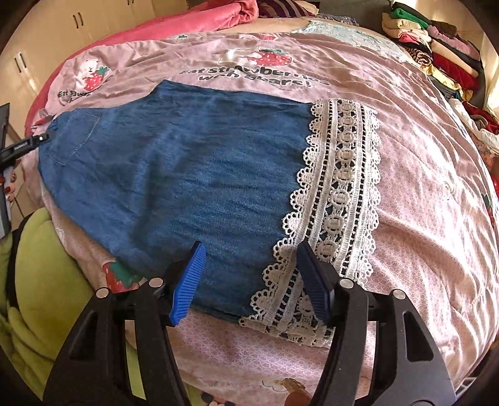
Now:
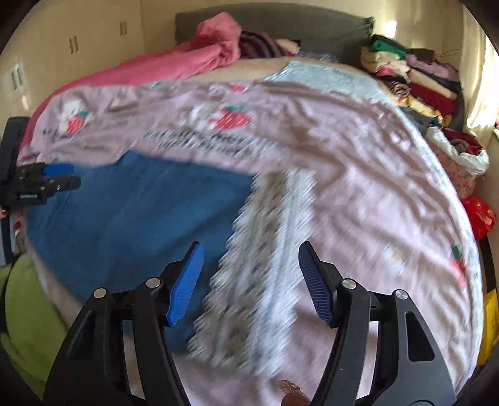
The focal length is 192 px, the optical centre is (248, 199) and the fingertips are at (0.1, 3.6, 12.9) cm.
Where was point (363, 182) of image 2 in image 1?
[408, 119]
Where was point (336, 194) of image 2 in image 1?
[390, 122]
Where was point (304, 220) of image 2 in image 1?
[376, 141]
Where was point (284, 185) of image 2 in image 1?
[352, 107]
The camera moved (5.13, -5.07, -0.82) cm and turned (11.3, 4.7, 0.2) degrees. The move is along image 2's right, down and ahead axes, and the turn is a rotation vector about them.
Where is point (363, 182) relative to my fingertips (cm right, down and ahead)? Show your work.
In image 1: (408, 119)
Lens distortion: too large to triangulate
Depth ≈ 22.3 cm
Right of the camera ≈ 15.3 cm
Down from the camera ≈ -2.2 cm
From the fingertips = (right, down, depth) - fingertips = (15.3, -2.2, 22.3) - (0.1, 3.6, 12.9) = (15.2, -5.8, 9.4) cm
Is that point where the fingertips would close? no
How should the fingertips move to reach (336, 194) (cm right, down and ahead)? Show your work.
In image 1: (390, 122)
Lens distortion: too large to triangulate
Depth ≈ 21.1 cm
Right of the camera ≈ 10.4 cm
Down from the camera ≈ -0.6 cm
From the fingertips = (right, down, depth) - fingertips = (10.4, -0.6, 21.1) - (0.1, 3.6, 12.9) = (10.3, -4.2, 8.2) cm
Is that point where the fingertips would close? no
